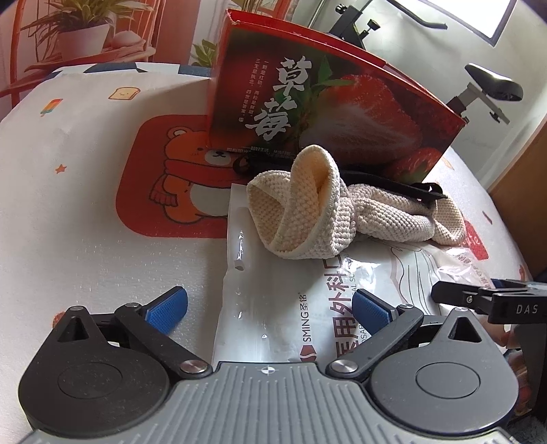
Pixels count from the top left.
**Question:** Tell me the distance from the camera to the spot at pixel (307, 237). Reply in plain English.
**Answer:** About 14 centimeters from the camera.

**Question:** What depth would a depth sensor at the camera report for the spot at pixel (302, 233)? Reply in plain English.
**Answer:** 15 centimeters or so.

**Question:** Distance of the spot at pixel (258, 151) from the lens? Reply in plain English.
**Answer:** The camera is 25 centimeters from the spot at pixel (258, 151).

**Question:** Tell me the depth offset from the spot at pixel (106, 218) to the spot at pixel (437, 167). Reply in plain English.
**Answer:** About 27 centimeters.

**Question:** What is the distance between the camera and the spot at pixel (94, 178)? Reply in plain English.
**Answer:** Roughly 18 centimeters.

